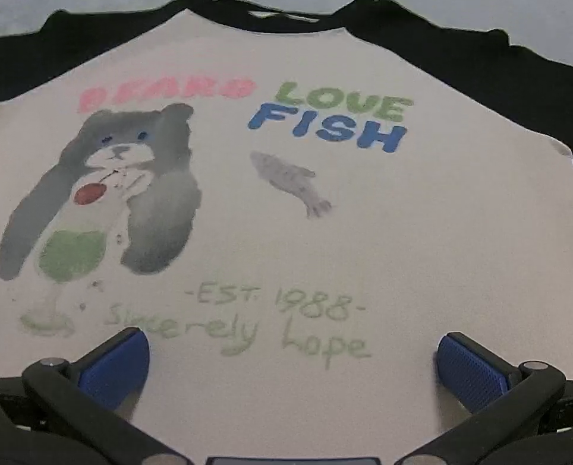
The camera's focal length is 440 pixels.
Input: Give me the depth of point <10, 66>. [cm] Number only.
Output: 27.8
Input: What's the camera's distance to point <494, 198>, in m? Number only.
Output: 0.185
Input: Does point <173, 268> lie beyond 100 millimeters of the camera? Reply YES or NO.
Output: YES
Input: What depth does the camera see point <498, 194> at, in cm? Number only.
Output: 18.7
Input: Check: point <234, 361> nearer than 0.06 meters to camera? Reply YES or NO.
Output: NO
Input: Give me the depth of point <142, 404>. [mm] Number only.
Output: 127
